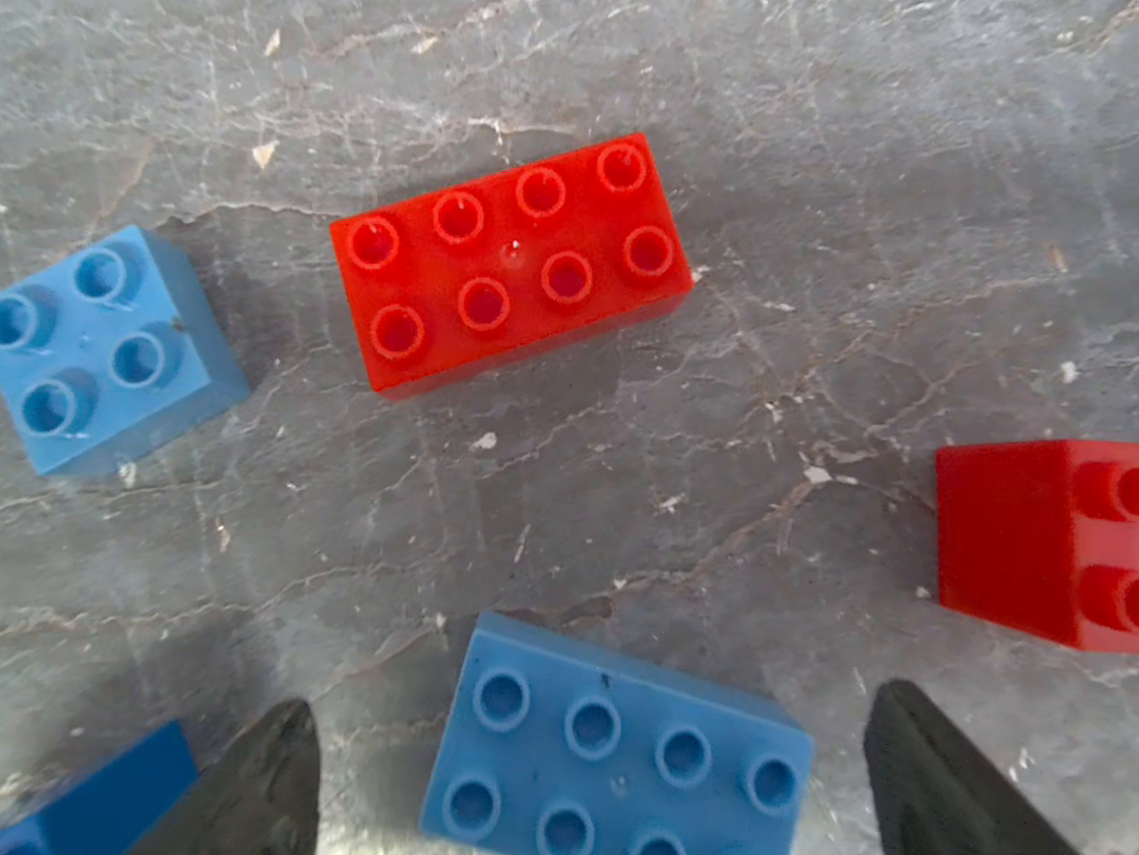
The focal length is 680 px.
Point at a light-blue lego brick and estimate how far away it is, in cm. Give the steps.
Pixel: (615, 772)
Opposite edges: (449, 719), (796, 824)
Span in pixels = sqrt((796 - 449)^2 + (824 - 719)^2) = 363 px
Physical span: about 6.3 cm
Distance from the camera = focal length * physical span / span in pixels = 680 * 6.3 / 363 = 11.8 cm
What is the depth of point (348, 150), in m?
0.150
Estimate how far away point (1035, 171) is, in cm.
16.4
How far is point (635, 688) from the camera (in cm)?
12.1
